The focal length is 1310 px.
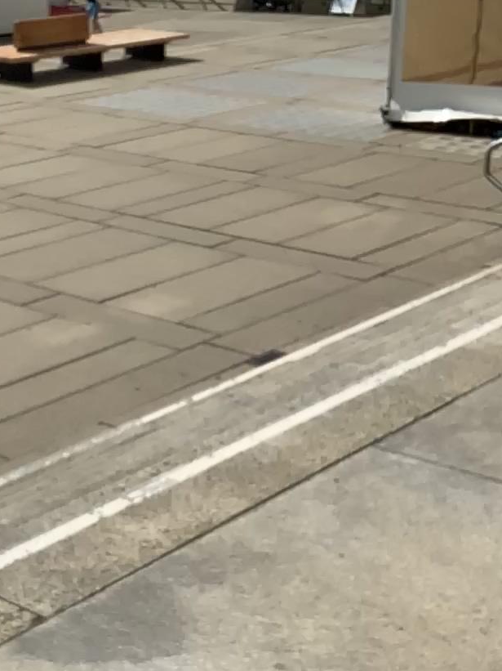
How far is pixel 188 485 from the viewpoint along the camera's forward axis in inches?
141

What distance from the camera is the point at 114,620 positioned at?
294 cm

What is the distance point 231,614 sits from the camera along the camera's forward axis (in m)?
2.96

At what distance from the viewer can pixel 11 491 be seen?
140 inches

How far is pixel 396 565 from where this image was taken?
3185 mm

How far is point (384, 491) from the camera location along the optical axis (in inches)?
141
